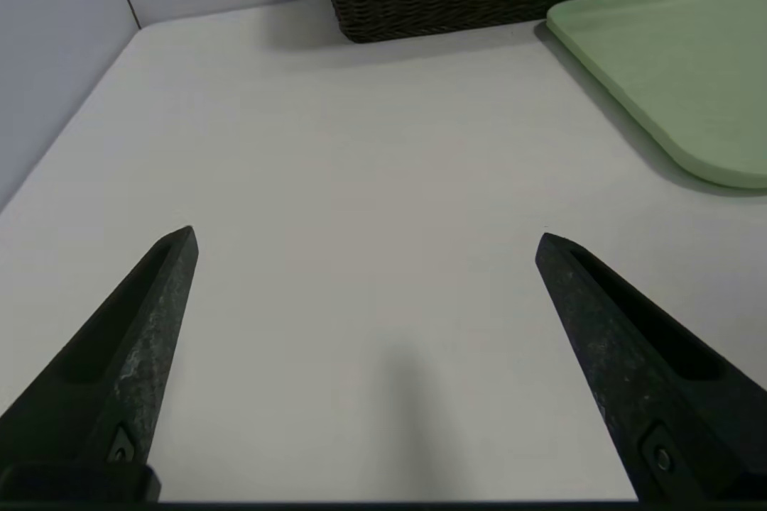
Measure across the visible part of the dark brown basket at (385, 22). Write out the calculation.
Actual size ≈ 16.9 cm
Opposite edges: (339, 21), (522, 21)
Apparent size = 522 − 339 = 183 px
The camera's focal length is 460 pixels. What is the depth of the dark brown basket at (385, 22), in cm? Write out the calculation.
Depth = focal length × actual size ÷ apparent size = 460 × 16.9 ÷ 183 = 42.5 cm
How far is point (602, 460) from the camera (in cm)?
16.2
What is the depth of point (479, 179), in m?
0.275
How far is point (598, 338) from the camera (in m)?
0.092
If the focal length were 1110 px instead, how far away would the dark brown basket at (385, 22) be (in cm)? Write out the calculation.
Depth = focal length × actual size ÷ apparent size = 1110 × 16.9 ÷ 183 = 102.5 cm
